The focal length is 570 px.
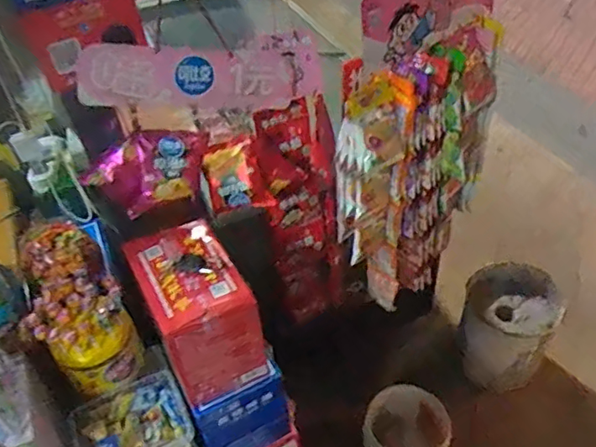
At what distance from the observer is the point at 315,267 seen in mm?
1328

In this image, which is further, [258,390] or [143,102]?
[258,390]

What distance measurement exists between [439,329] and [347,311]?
37.7 centimetres

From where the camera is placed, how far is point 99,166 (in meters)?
0.844

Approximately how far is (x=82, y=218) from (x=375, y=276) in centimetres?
64.9

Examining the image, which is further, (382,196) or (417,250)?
(417,250)

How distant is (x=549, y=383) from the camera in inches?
74.47

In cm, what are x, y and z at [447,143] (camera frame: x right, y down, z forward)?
(29.7, -15.9, 112.1)

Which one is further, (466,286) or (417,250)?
(466,286)

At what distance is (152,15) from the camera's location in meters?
1.592

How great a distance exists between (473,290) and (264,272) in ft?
2.896

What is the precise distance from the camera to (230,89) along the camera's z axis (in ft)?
2.956

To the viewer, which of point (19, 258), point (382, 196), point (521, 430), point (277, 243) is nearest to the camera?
point (19, 258)

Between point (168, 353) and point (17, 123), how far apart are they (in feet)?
2.413

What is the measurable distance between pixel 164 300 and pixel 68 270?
0.226m

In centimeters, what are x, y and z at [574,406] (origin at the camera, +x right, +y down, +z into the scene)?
(91.1, 60.1, 186.5)

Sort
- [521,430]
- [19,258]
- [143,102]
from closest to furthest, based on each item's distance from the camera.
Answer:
[143,102] → [19,258] → [521,430]

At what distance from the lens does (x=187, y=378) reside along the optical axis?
0.934m

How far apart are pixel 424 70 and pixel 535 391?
1329mm

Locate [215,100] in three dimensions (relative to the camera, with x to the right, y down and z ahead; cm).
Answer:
(-13.1, -19.5, 90.0)

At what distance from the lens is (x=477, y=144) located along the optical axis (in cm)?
129.6

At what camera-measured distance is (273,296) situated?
138.5 centimetres

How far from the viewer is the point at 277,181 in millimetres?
1005
